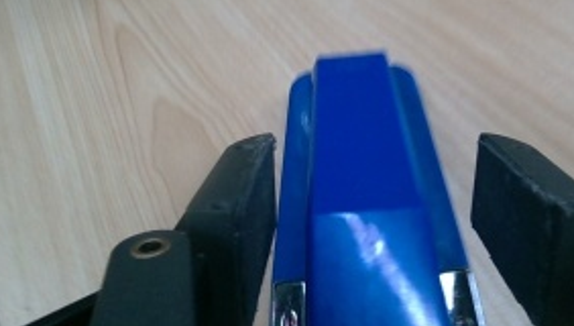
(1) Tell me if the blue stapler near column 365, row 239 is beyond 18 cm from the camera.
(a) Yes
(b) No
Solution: b
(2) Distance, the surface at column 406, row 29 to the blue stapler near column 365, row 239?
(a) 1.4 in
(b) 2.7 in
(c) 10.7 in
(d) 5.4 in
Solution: d
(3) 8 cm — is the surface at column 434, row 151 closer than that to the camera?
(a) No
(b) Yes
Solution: a
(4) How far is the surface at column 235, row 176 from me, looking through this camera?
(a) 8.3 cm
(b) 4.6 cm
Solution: a
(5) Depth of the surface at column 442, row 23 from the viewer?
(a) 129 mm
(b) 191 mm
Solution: b
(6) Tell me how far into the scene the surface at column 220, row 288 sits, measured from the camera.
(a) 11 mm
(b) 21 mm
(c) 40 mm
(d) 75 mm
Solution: d
